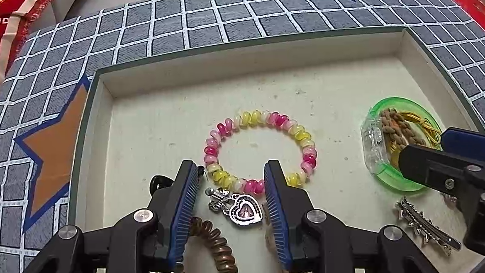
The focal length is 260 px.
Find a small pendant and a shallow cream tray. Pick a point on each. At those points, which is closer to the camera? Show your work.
Small pendant: at (243, 210), depth: about 13.9 cm
Shallow cream tray: at (150, 115), depth: about 19.5 cm
Comparison: 13.9 < 19.5
Closer to the camera: small pendant
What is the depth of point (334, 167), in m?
0.156
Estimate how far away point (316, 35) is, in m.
0.200
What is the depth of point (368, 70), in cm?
21.2
